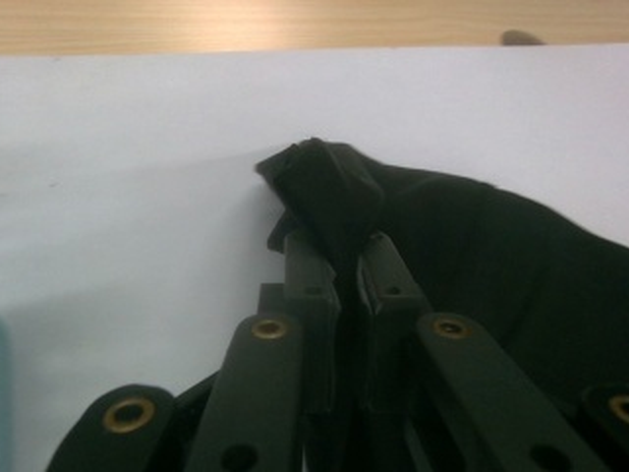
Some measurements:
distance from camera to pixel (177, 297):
170 mm
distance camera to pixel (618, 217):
261 mm
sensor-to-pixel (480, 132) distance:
265 mm
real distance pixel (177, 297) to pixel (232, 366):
116 mm
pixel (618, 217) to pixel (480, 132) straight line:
94 mm
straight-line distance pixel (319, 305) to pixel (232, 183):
133 mm
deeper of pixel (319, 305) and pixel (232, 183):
Pixel (232, 183)
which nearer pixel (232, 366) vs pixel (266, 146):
Pixel (232, 366)
